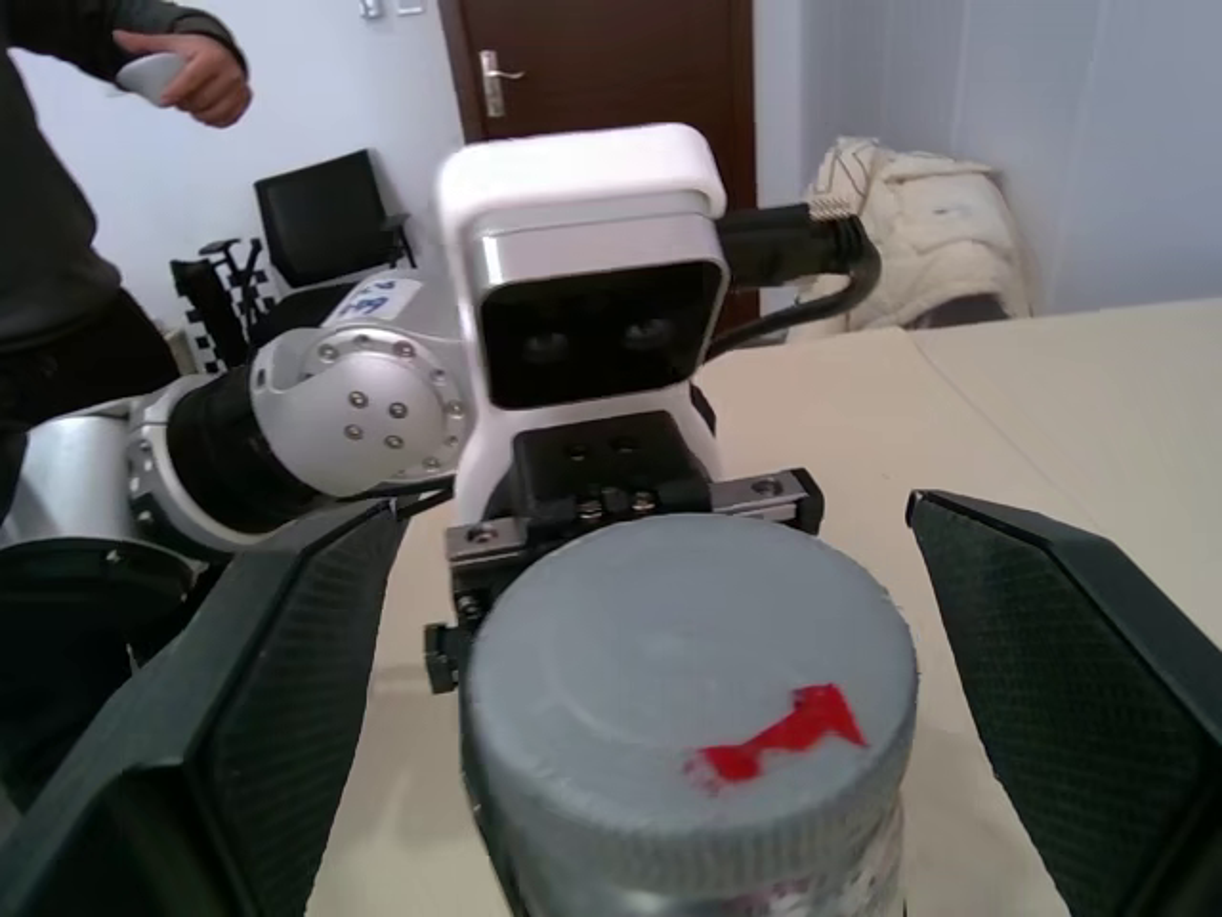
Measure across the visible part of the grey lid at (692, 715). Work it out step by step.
Physical size ~ 4.4 cm
Edges: (461, 715), (915, 715)
Apparent size = 915 - 461 = 454 px
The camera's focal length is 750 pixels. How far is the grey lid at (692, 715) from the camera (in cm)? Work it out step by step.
Distance from the camera = focal length * physical size / apparent size = 750 * 4.4 / 454 = 7.3 cm
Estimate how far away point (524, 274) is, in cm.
11.4
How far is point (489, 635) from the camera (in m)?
0.081
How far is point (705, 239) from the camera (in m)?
0.119
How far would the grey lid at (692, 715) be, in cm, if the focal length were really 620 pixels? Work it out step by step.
Distance from the camera = focal length * physical size / apparent size = 620 * 4.4 / 454 = 6.0 cm
